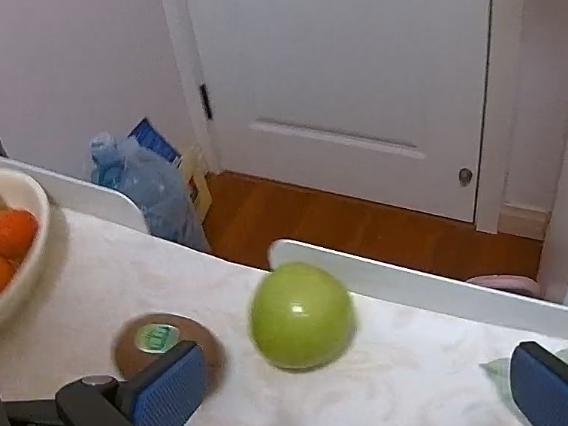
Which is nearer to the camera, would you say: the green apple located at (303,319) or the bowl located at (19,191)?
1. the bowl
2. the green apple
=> 2. the green apple
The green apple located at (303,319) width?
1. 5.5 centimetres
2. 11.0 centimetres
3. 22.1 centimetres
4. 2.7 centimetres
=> 1. 5.5 centimetres
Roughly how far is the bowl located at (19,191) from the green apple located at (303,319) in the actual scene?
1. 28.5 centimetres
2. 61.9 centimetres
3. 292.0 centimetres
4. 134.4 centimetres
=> 1. 28.5 centimetres
